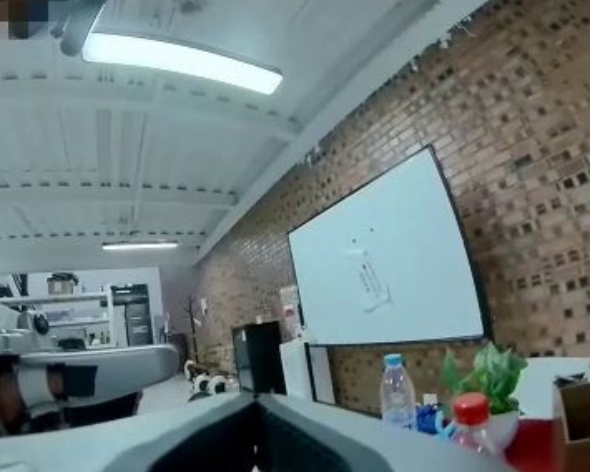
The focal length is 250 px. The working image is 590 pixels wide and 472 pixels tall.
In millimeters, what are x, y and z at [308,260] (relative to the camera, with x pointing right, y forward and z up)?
(100, 1848, -176)

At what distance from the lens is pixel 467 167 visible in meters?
1.29

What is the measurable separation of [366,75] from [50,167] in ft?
10.50

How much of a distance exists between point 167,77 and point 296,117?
1307 millimetres

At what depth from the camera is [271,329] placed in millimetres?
2604

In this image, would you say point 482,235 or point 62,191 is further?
point 62,191

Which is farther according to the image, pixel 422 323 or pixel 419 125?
pixel 419 125

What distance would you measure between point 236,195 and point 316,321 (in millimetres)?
2596

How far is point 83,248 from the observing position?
12.033 feet

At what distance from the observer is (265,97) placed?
7.164 feet

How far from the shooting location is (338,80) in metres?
2.17

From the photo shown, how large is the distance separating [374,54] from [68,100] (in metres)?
2.43

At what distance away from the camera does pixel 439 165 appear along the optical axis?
1145 mm

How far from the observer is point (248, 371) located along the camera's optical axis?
2326 millimetres

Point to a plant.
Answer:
(492, 378)

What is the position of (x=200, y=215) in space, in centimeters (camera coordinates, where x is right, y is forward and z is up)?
(-161.2, 410.1, 38.3)

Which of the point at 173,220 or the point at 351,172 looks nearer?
the point at 351,172

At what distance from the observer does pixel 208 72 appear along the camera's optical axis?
4.497 feet
